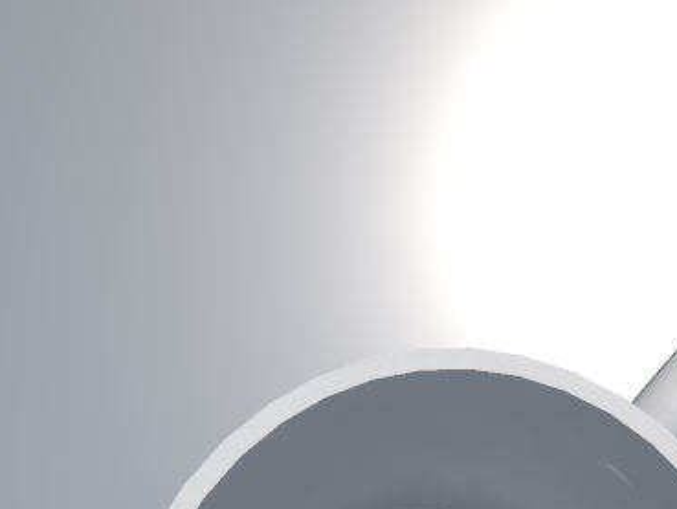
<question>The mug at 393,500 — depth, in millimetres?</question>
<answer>194 millimetres</answer>
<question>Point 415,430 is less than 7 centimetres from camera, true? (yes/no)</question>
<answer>No</answer>
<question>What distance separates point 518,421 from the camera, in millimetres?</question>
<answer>135 millimetres</answer>
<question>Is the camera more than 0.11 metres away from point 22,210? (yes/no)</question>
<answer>Yes</answer>
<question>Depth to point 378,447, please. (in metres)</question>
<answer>0.151 metres</answer>
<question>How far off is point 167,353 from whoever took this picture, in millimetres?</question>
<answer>231 millimetres</answer>
